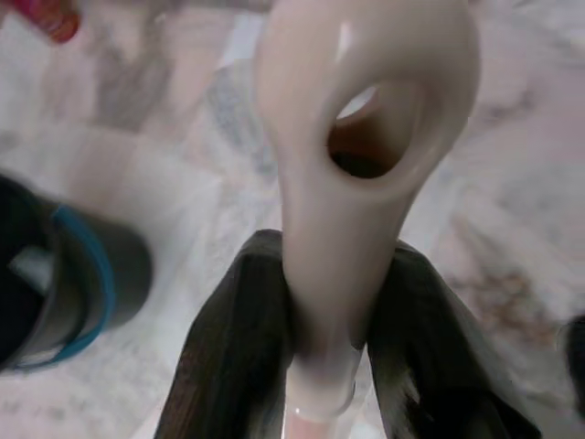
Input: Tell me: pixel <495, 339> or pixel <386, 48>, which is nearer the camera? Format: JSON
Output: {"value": "pixel <386, 48>"}
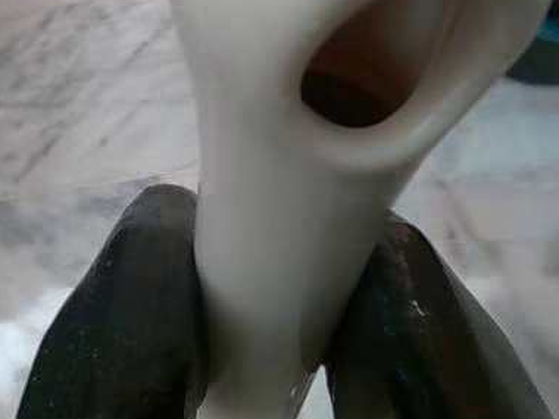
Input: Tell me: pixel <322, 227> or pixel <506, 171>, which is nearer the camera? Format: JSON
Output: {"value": "pixel <322, 227>"}
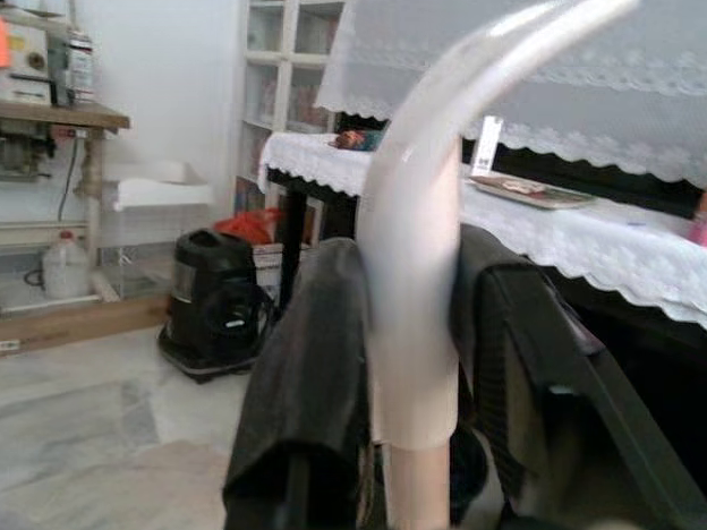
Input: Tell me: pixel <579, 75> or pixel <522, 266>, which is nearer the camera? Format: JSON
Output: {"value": "pixel <522, 266>"}
